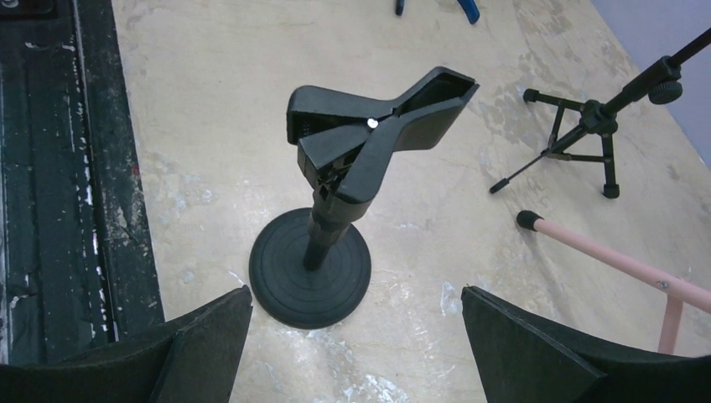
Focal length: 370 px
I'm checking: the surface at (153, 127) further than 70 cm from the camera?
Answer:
nope
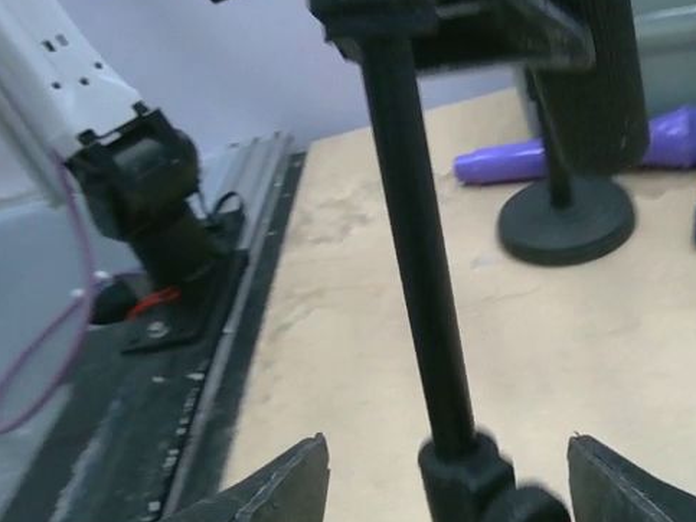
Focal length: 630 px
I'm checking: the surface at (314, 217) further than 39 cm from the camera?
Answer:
yep
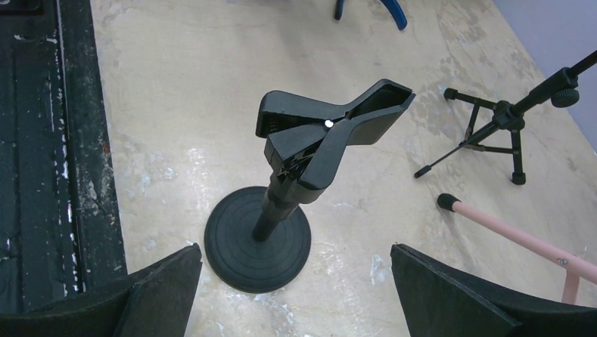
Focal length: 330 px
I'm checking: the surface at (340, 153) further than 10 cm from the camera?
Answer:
yep
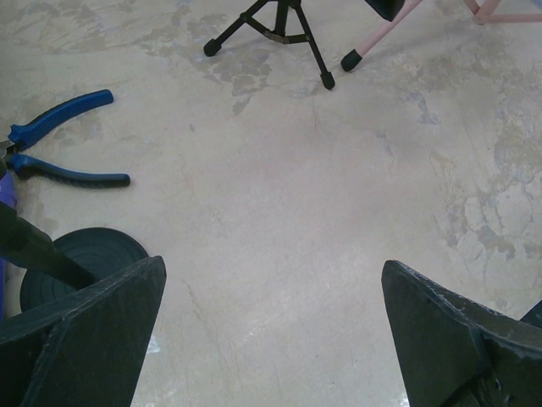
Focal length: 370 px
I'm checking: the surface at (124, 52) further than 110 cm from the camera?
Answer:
nope
